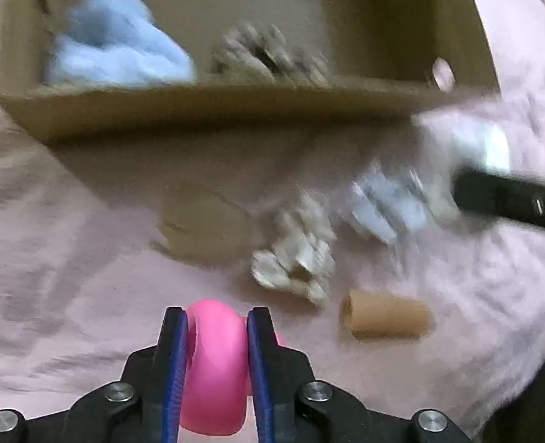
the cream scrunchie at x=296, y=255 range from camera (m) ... 0.190
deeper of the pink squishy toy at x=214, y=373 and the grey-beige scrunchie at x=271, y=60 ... grey-beige scrunchie
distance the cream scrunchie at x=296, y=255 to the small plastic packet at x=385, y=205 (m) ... 0.077
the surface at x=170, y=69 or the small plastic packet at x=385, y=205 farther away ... small plastic packet at x=385, y=205
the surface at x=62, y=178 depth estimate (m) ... 0.185
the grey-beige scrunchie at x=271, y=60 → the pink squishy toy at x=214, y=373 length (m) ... 0.207
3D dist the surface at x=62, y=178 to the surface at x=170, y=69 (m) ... 0.084
